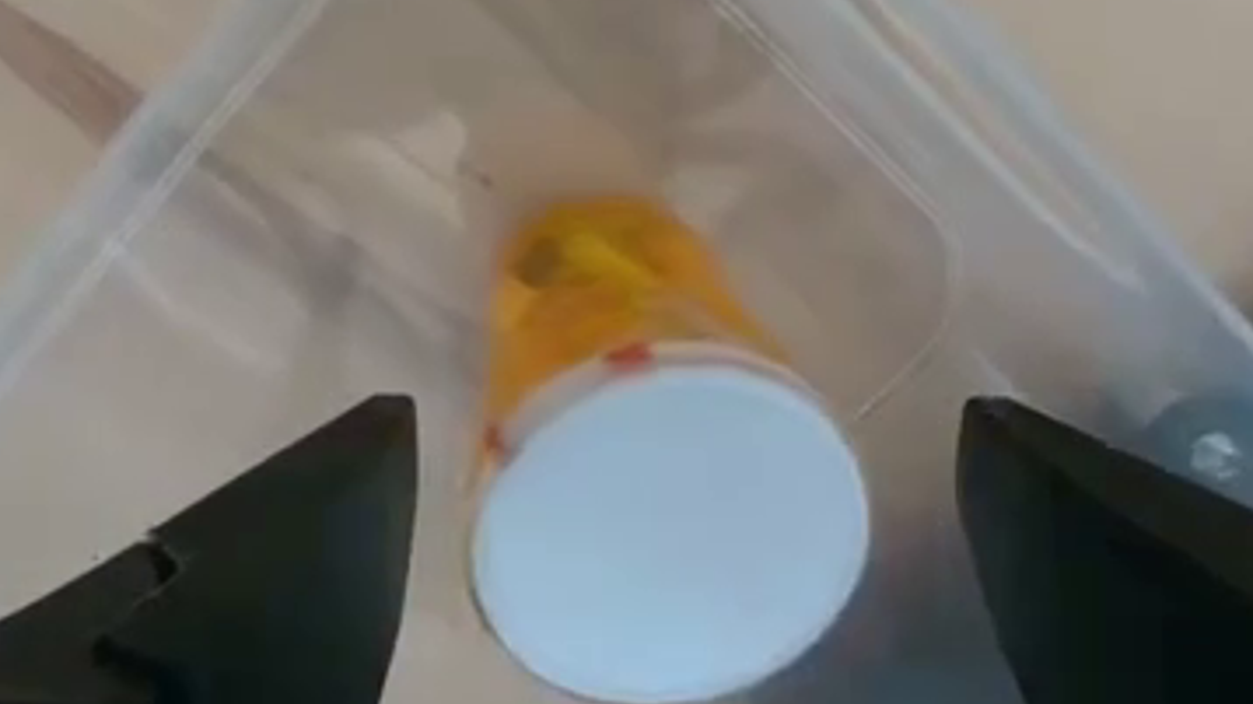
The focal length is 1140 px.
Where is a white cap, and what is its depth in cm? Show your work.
Location: (666, 551)
Edge pixels: (477, 535), (866, 535)
Apparent size = 866 - 477 = 389 px
Actual size: about 4.5 cm
Distance = focal length * actual size / apparent size = 1140 * 4.5 / 389 = 13.2 cm
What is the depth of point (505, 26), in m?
0.18
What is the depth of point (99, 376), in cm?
18.9
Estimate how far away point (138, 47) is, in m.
0.17
